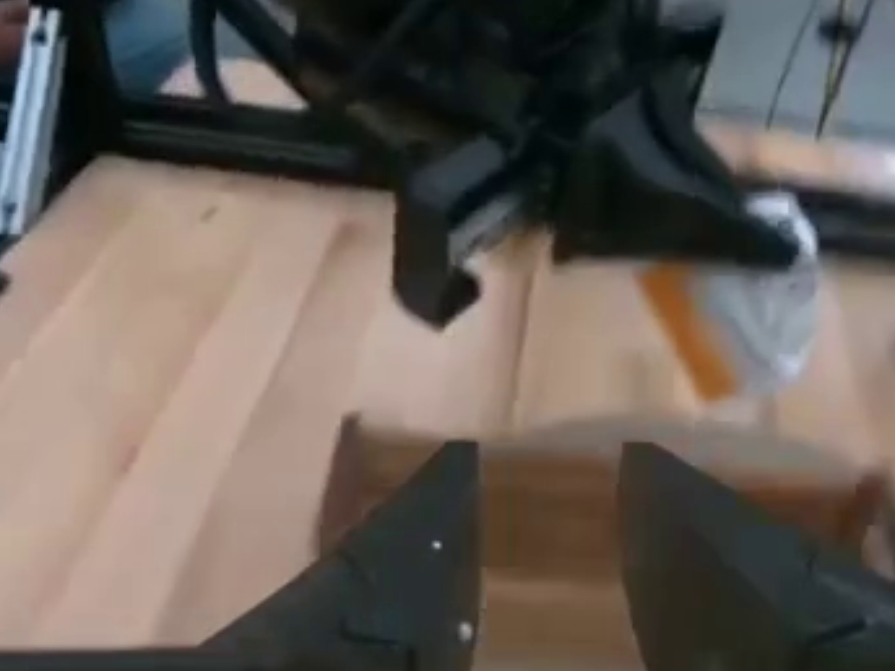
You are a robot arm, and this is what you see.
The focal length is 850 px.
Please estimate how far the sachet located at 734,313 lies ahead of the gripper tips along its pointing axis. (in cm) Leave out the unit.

18.3

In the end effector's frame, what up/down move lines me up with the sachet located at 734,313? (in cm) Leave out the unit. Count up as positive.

-4.2

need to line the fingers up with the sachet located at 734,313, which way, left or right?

right

